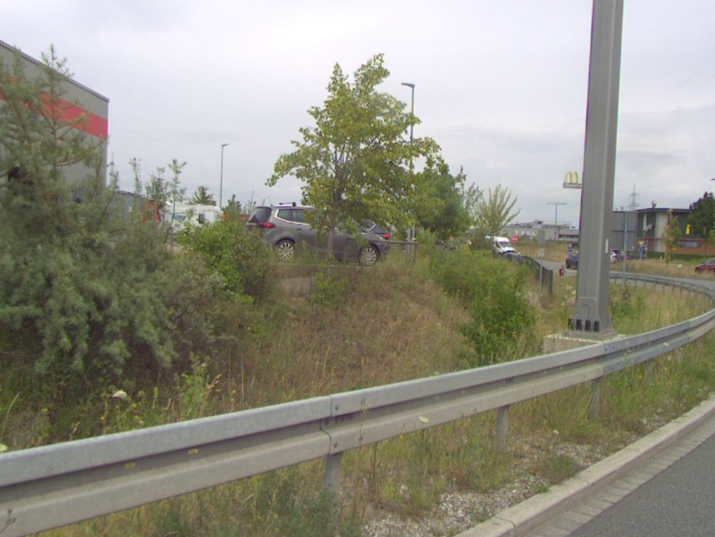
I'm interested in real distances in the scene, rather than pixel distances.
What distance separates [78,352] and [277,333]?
18.3 ft

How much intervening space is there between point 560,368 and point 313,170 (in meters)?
10.1

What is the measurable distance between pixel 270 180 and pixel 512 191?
32.7 meters

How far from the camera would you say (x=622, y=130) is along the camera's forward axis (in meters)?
11.9

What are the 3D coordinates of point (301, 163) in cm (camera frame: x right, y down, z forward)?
(-126, -223, 1538)

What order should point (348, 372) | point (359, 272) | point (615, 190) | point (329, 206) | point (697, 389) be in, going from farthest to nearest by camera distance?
1. point (359, 272)
2. point (329, 206)
3. point (348, 372)
4. point (615, 190)
5. point (697, 389)

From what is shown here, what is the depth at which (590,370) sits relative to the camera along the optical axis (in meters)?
6.49

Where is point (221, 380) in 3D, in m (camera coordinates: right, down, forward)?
(-2.02, 1.58, 10.16)

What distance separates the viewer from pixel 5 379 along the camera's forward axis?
25.9ft

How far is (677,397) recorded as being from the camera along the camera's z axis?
26.6 ft

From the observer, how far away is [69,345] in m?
7.37

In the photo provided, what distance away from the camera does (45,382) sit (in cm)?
794

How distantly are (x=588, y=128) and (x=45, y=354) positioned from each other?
847 centimetres

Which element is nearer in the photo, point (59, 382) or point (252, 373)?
point (59, 382)

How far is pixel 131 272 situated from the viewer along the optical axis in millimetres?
8760

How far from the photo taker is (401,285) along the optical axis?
1648 cm

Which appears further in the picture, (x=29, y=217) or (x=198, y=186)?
(x=198, y=186)

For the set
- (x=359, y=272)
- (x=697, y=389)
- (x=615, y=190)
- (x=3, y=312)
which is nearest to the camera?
(x=3, y=312)

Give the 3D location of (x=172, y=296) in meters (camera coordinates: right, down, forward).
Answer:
(-2.62, 0.37, 9.58)

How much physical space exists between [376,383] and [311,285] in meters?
3.41

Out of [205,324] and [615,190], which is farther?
[615,190]

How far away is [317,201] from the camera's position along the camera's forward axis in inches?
549

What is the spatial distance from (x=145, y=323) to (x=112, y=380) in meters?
1.07
